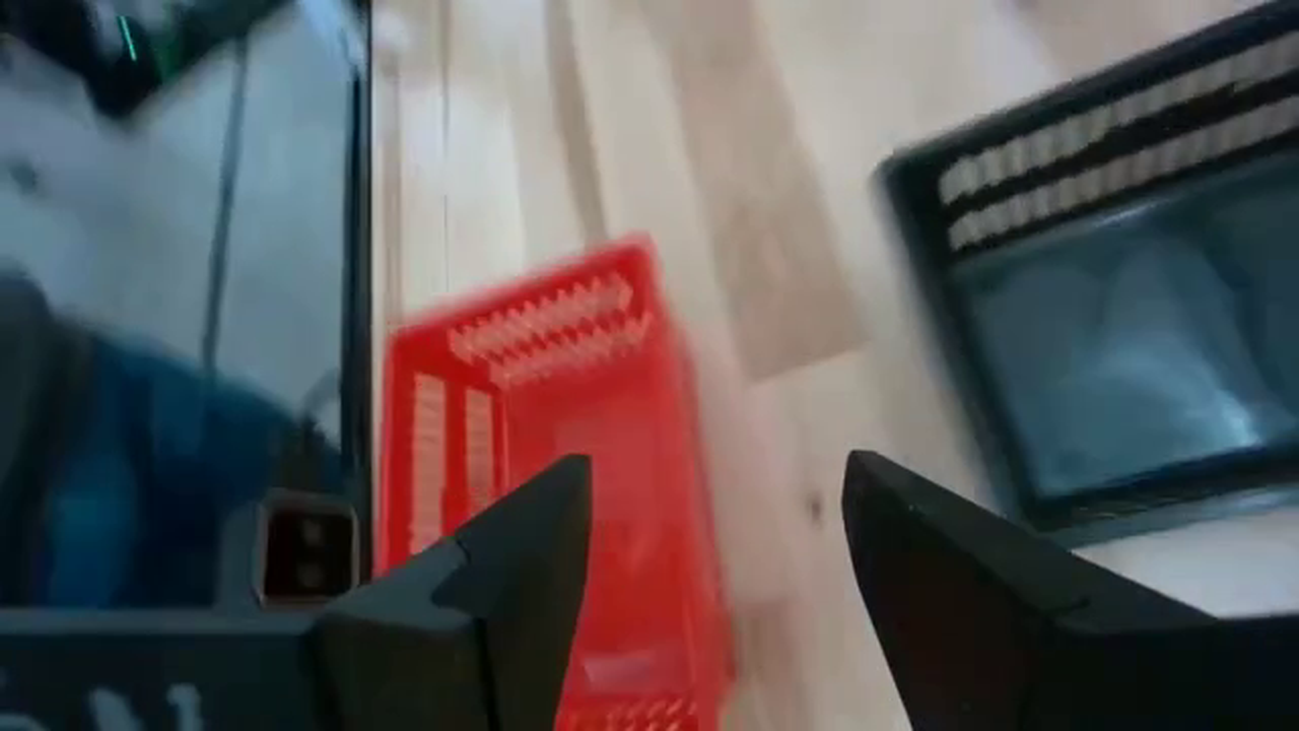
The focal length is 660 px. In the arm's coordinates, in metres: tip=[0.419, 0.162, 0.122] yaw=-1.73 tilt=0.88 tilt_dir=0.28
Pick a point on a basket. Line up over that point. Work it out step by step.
Basket: at (1092, 212)
Where the gripper would land: (867, 566)
Gap right in the image: about 0.085 m
Gap up in the image: about 0.105 m
Image right, in the arm's axes = (cos(yaw), sin(yaw)) = (cos(-1.73), sin(-1.73)) = (-0.159, -0.987)
Image up, in the arm's axes = (-sin(yaw), cos(yaw)) = (0.987, -0.159)
Move = gap right * image right + gap up * image up = 0.085 * (-0.159, -0.987) + 0.105 * (0.987, -0.159) = (0.090, -0.101) m
Target = tip + move = (0.419, 0.162) + (0.090, -0.101) = (0.509, 0.061) m
Length of the move = sqrt(0.090^2 + (-0.101)^2) = 0.135 m
Already lined up (within 0.02 m)? 0.135 >= 0.02, so no
